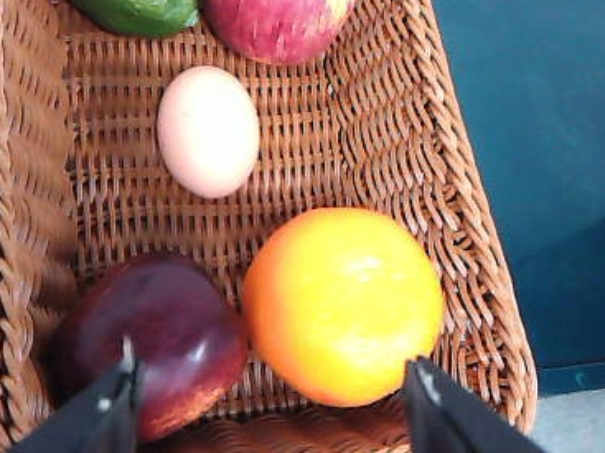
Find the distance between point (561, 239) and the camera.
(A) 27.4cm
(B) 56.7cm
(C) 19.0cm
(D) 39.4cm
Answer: D
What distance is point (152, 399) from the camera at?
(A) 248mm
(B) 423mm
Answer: A
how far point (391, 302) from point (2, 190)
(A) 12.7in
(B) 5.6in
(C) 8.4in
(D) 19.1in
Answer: B
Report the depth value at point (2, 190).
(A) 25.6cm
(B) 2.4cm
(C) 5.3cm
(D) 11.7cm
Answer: A
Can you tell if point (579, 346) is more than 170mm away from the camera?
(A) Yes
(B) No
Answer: A
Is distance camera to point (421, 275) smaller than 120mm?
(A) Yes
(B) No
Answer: B
